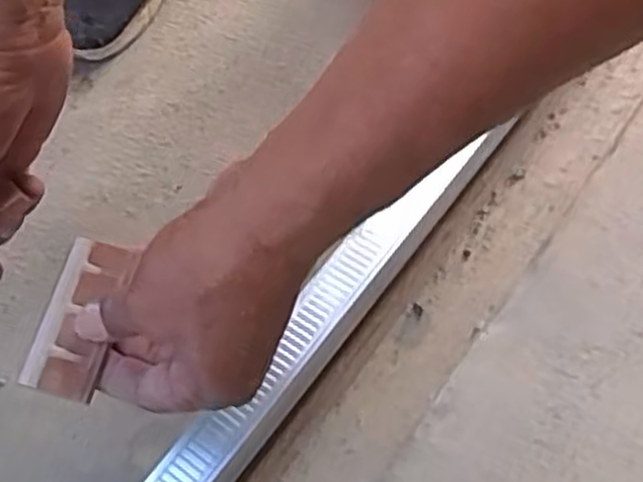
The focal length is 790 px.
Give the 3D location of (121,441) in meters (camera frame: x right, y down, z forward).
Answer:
(-0.114, 0.115, 0.440)

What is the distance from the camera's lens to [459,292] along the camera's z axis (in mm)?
541

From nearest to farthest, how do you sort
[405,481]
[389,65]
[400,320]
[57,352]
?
1. [389,65]
2. [57,352]
3. [405,481]
4. [400,320]

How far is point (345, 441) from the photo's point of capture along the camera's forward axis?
1.601 ft

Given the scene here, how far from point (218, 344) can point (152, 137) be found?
274 millimetres

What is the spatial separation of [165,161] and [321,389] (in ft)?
0.634

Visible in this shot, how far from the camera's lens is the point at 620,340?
17.55 inches

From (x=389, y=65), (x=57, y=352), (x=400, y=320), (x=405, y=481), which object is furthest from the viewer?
(x=400, y=320)

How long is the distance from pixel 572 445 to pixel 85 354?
0.797 feet

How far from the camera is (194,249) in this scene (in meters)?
0.312

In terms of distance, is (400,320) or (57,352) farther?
(400,320)

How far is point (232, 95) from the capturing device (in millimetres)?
582

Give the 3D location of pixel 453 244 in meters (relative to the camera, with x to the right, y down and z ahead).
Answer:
(0.085, 0.002, 0.554)

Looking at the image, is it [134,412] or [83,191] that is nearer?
[134,412]

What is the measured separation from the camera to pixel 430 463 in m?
0.420

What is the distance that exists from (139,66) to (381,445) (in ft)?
1.080

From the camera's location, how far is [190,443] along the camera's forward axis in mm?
422

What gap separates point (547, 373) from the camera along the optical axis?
1.446 ft

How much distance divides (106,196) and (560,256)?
0.952ft

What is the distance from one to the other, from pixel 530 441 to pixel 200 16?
39.9cm

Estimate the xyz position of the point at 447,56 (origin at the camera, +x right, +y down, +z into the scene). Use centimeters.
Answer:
(3.9, -5.9, 26.3)

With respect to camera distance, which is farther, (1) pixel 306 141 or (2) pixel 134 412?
(2) pixel 134 412

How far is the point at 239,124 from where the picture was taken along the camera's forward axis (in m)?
0.571
